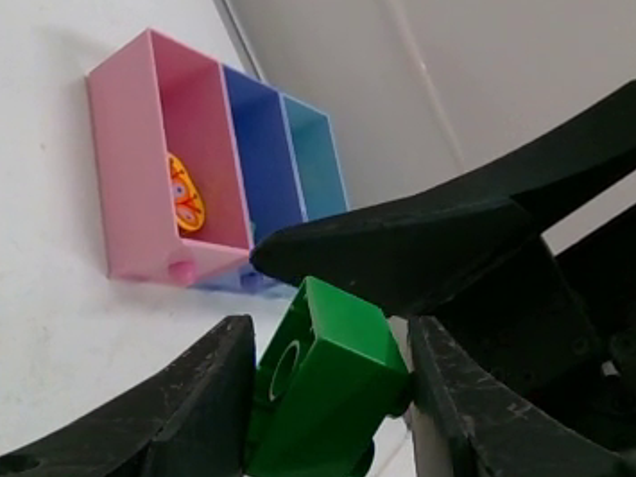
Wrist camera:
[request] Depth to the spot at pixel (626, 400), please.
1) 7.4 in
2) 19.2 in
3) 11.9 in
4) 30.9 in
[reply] 1
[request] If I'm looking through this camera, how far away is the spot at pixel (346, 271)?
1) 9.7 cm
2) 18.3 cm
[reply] 2
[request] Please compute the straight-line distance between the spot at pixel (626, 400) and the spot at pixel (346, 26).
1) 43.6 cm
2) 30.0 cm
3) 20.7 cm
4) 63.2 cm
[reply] 4
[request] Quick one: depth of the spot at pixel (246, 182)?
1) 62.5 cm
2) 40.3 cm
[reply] 1
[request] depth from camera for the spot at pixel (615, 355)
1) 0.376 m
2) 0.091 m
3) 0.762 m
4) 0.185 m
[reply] 4
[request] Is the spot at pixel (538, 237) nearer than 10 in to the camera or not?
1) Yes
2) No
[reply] 1
